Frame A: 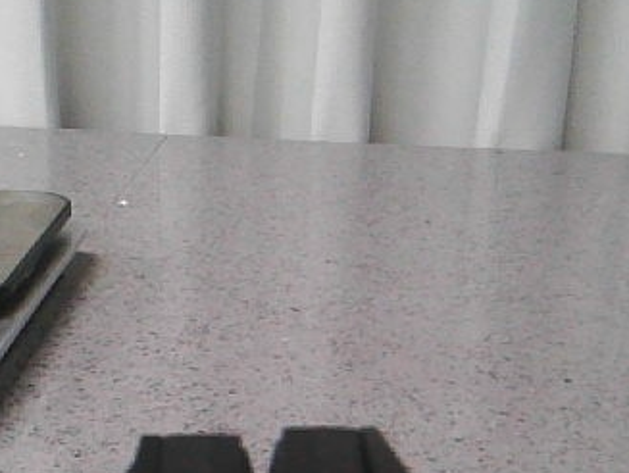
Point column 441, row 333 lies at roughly 0.438 m from the camera.
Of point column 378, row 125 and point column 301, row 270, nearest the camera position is point column 301, row 270.
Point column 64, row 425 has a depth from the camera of 0.337 m.
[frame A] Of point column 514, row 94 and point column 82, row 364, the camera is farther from point column 514, row 94.
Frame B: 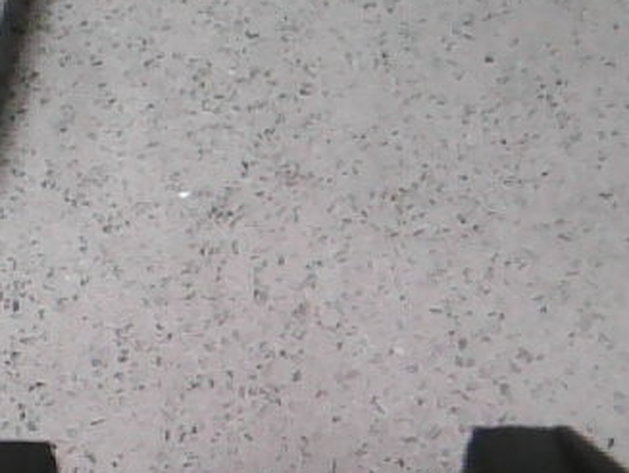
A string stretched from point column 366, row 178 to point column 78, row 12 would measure 0.103 m.
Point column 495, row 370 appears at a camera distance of 0.244 m.
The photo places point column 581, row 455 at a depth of 0.102 m.
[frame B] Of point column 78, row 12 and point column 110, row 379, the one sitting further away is point column 78, row 12.
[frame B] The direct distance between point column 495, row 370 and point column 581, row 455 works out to 0.143 m.
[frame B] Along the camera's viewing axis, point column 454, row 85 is 0.284 m out.
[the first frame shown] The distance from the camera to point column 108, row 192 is 0.624 m.
